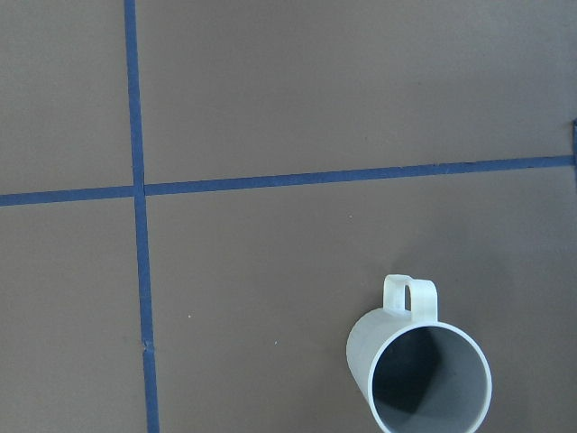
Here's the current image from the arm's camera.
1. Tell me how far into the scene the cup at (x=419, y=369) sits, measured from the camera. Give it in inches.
roughly 14 inches
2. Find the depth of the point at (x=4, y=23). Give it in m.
roughly 0.38 metres
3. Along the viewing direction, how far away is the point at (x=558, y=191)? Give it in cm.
roughly 38 centimetres
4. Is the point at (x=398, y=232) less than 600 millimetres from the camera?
yes
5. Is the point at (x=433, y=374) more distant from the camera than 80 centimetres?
no
